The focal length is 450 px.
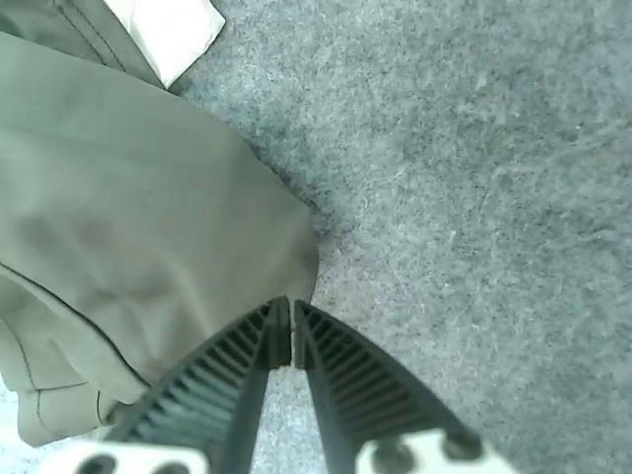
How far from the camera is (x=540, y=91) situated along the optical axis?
18.2 cm

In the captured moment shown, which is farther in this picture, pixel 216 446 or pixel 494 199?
pixel 494 199

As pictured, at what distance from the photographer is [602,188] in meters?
0.19

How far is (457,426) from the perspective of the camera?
8.0 cm

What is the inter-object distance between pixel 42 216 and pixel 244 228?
0.205ft

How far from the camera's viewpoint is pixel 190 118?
16.2 centimetres

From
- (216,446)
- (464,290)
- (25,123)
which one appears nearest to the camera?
(216,446)

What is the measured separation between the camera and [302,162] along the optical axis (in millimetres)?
194

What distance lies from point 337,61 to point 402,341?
125 mm

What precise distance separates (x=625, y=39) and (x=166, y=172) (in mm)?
182

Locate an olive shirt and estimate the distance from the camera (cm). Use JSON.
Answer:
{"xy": [129, 217], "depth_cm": 14.4}

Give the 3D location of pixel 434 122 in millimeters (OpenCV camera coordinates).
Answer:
(53, -46, 187)

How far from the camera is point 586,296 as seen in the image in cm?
19.7

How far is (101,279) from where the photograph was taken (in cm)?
15.3

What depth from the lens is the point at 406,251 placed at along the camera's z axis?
19.9cm

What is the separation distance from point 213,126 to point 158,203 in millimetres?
37

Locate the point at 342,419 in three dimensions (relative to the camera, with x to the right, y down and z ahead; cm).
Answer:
(0.7, 3.5, 8.5)

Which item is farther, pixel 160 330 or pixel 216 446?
pixel 160 330
